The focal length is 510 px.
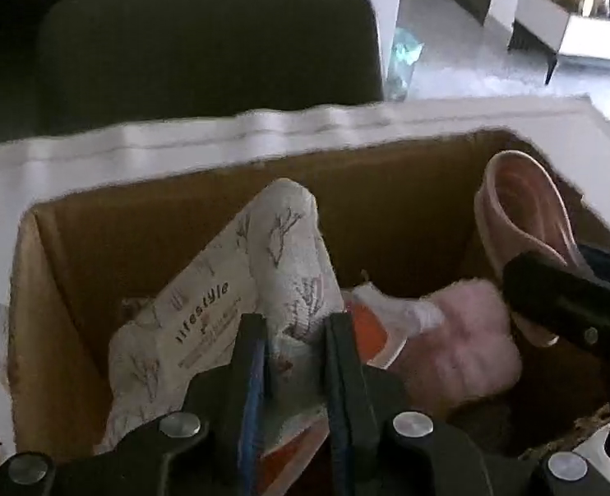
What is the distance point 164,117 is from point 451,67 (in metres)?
2.018

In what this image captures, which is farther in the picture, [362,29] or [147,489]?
[362,29]

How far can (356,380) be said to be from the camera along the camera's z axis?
0.094 meters

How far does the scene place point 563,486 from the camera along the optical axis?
63 millimetres

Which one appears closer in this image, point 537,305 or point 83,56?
point 537,305

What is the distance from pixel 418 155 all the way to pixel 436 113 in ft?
1.051

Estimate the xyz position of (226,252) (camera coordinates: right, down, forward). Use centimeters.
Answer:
(-2.3, 0.2, 15.0)

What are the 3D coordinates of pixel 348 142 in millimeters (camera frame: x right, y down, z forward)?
(41, -100, 475)

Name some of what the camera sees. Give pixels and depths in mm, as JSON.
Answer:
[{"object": "printed cloth", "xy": [219, 300], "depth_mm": 142}]

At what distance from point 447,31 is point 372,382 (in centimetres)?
277.2

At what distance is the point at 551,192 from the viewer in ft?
0.471

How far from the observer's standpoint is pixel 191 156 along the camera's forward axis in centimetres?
44.4

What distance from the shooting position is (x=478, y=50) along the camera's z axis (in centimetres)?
235.4

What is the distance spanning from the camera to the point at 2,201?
0.385 meters

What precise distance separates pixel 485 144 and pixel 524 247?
0.382ft

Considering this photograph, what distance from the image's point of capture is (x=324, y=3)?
19.00 inches

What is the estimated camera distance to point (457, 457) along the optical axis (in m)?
0.070

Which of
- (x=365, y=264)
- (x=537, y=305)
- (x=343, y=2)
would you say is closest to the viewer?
(x=537, y=305)
